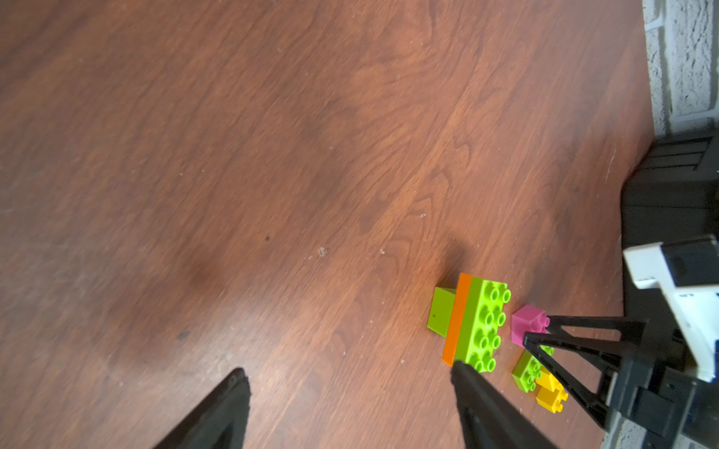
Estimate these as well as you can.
1. Camera view: the orange lego block at [465, 278] left or right of the gripper?
[1] right
[2] left
[1]
2. How far does the arm still need to advance before the fingertips are even with the orange lego block at [465, 278]?
[1] 131 mm
[2] 41 mm
[3] 61 mm
[4] 89 mm
[4]
